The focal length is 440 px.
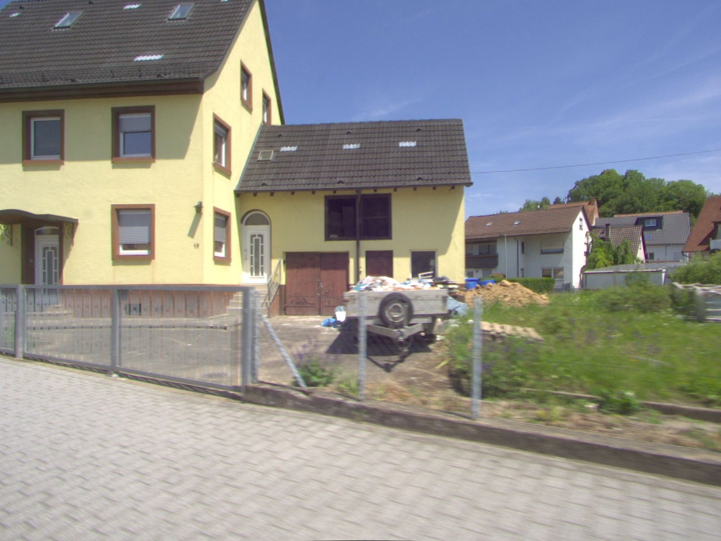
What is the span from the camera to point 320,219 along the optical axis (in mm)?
15599

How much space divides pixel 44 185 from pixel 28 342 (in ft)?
26.3

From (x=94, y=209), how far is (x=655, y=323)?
1483cm

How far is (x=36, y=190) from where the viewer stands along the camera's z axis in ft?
45.0

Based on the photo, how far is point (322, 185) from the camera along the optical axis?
50.1ft

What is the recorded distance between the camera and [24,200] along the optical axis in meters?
13.7

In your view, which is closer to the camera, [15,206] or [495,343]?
[495,343]

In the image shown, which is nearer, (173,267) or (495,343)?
(495,343)

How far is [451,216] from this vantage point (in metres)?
15.0

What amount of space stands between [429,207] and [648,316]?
25.0 feet

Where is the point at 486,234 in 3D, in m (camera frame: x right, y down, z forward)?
(14.76, -4.04, 51.87)

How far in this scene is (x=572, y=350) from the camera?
5839mm

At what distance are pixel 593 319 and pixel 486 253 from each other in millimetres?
46419

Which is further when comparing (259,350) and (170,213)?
(170,213)

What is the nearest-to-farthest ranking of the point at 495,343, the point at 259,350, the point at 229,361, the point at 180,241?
the point at 259,350 → the point at 495,343 → the point at 229,361 → the point at 180,241

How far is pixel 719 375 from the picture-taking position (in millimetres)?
4491

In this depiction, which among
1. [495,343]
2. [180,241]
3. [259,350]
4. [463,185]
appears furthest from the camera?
[463,185]

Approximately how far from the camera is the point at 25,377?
6.32m

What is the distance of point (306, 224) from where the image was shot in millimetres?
15662

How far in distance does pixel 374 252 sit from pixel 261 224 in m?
4.21

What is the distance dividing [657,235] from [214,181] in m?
75.3

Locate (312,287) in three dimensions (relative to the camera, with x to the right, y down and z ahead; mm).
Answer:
(-1714, 586, 15683)

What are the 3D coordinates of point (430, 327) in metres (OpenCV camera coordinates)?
(1.43, 1.12, 9.06)
